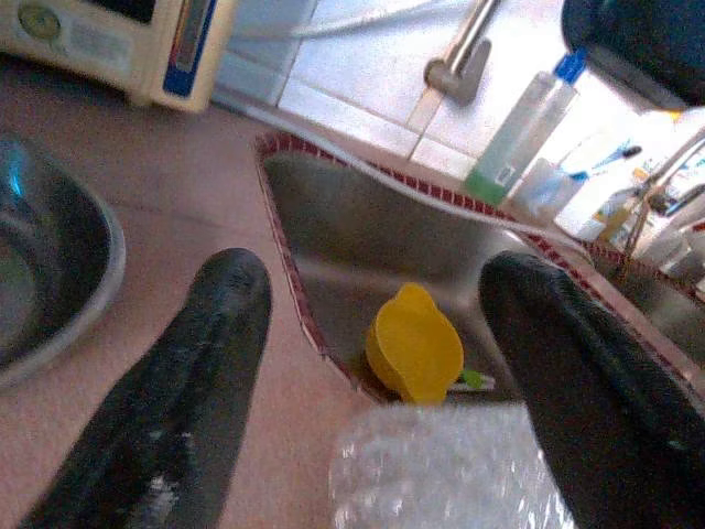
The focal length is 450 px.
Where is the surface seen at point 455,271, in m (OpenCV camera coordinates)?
(0.139, 0.010, 0.614)

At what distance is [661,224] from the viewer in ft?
2.49

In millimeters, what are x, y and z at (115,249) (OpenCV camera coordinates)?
(-93, -6, 172)

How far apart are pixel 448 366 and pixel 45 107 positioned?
15.70 inches

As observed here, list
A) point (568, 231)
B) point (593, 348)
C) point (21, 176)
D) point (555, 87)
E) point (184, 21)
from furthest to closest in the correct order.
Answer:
point (568, 231)
point (555, 87)
point (184, 21)
point (21, 176)
point (593, 348)

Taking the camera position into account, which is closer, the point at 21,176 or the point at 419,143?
the point at 21,176

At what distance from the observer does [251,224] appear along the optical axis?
0.28m

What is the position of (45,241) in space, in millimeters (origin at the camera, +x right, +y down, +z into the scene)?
(-128, -10, 184)

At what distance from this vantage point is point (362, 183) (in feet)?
1.57

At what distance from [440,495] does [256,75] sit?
444 mm

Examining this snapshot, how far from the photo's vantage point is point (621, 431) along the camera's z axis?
0.06 m

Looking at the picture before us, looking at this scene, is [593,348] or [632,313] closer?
[593,348]

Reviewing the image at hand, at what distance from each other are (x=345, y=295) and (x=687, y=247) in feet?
2.20

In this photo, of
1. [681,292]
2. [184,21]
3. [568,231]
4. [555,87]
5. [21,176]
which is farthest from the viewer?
[681,292]

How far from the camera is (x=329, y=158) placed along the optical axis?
462 millimetres

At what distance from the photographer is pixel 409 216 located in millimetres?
529

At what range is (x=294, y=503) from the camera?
0.15 metres

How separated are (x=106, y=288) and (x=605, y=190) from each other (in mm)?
694

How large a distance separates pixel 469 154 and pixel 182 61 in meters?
0.44

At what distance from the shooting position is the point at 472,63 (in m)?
0.50

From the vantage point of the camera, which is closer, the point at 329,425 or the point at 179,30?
the point at 329,425

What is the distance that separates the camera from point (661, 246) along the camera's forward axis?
2.618 ft

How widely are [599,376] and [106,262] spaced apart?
16.6 cm
